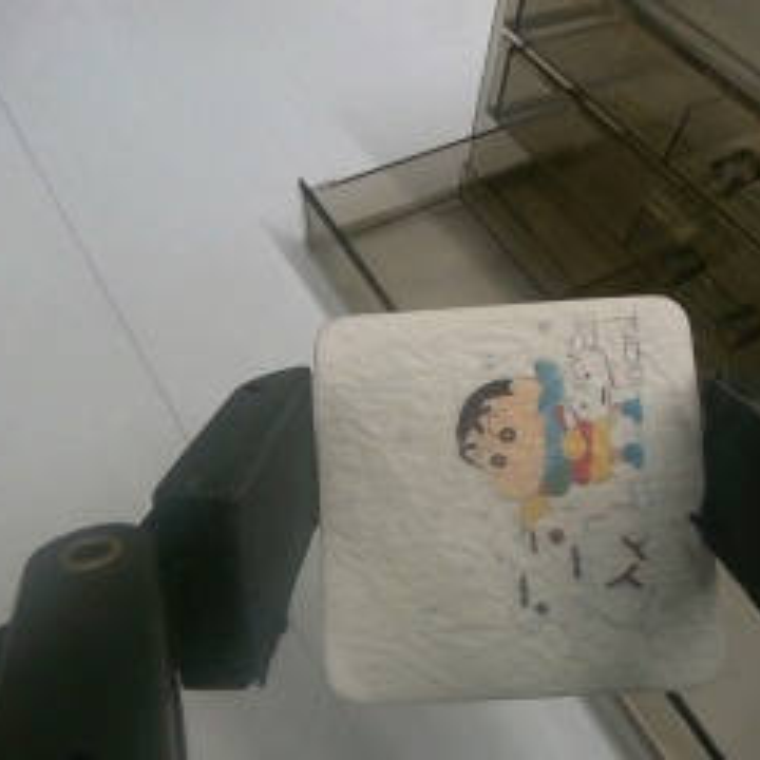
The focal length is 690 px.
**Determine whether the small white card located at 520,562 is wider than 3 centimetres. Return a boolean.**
True

